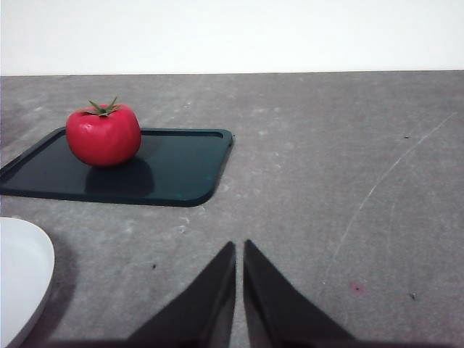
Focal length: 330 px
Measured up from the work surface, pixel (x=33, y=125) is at zero millimetres.
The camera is two hundred eight millimetres above the work surface.
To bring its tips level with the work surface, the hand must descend one hundred fifteen millimetres.
